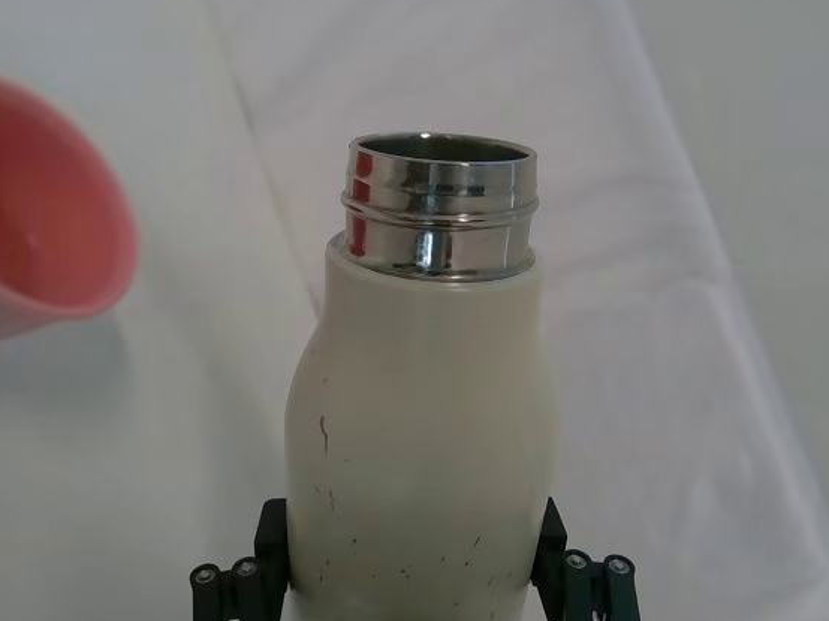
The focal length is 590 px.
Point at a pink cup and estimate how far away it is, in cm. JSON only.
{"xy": [18, 240], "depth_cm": 18.5}
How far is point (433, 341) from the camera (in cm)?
11.2
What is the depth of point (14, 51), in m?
0.280
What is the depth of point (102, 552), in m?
0.227
